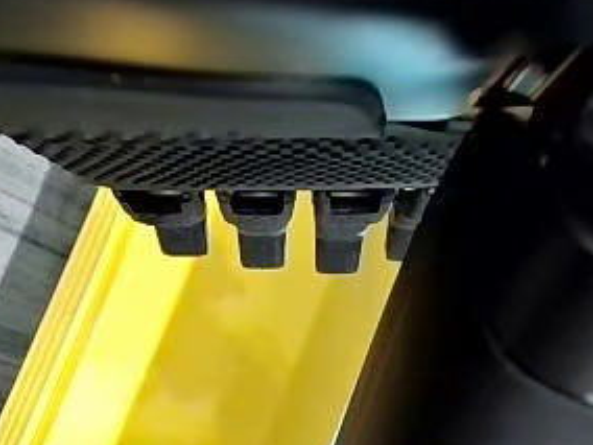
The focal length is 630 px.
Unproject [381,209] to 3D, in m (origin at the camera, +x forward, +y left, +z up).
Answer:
(0.165, -0.022, 0.002)

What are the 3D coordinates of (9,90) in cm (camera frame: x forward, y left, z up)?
(6.6, 2.8, 1.3)

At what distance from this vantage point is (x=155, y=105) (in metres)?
0.067

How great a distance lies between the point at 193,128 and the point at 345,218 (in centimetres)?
10.0

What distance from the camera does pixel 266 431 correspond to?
736mm

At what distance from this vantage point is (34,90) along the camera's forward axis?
0.065m

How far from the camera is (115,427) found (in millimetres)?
581

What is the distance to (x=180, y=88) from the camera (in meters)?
0.065

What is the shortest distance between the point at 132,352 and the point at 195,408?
0.112m

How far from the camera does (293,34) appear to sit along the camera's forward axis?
0.190 feet

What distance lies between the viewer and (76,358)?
1.784 feet

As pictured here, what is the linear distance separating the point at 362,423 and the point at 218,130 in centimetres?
3.7

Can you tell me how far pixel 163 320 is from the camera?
0.605m

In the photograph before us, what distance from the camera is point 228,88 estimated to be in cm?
6.4

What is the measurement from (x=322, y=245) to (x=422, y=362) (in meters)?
0.138

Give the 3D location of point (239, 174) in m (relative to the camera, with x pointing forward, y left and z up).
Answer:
(0.107, 0.009, 0.007)

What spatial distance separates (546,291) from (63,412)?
558mm

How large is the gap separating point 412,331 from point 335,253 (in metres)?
0.137
